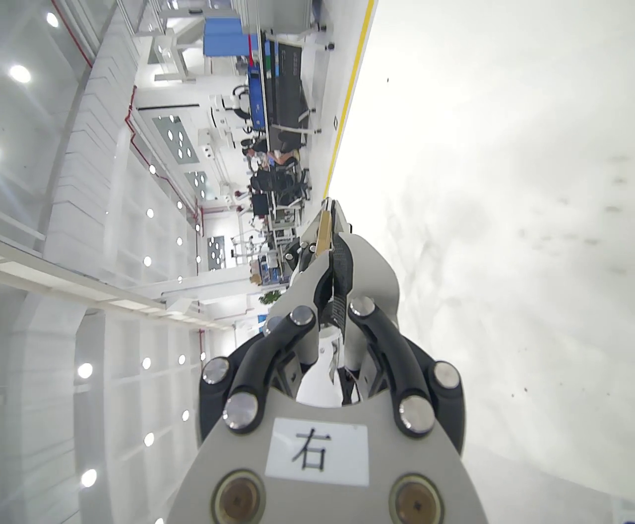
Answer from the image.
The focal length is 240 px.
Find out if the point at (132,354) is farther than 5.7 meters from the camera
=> no
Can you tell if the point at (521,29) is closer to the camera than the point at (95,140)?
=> yes
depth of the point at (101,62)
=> 3.19 meters
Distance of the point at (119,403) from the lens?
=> 3.19 meters
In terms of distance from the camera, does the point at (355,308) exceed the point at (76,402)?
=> no
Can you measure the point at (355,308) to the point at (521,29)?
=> 0.24 meters
